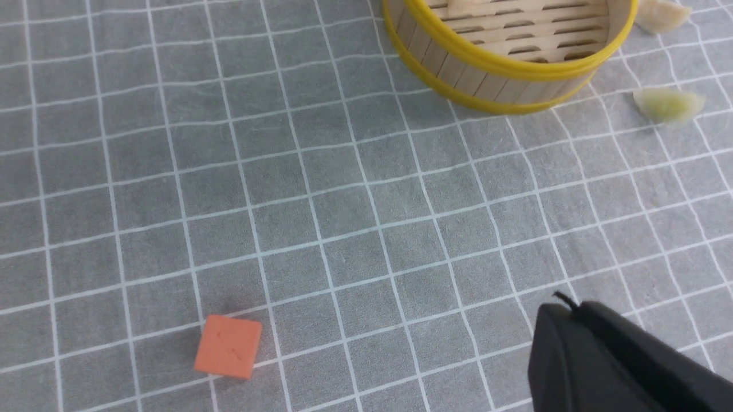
> From the orange cube at column 227, row 347, how far is the spot at column 516, row 389 (centimetres)? Roughly is fine. Answer in JSON.
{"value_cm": 22}
> What's the z-distance of the orange cube at column 227, row 347 from the camera (centimetres)? Roughly is fine. Answer in JSON.
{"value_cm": 34}
> The spot at column 587, row 215 vs the spot at column 487, row 393: is the first one nearer the camera? Answer in JSON.
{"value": false}
> Tell me the distance from the viewpoint to the spot at column 516, row 389. Give it in centimetres. Roughly is fine. Answer in JSON.
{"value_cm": 40}
> Does the spot at column 162, row 131 sit beyond the 70 cm mark from the camera? Answer in JSON.
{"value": false}
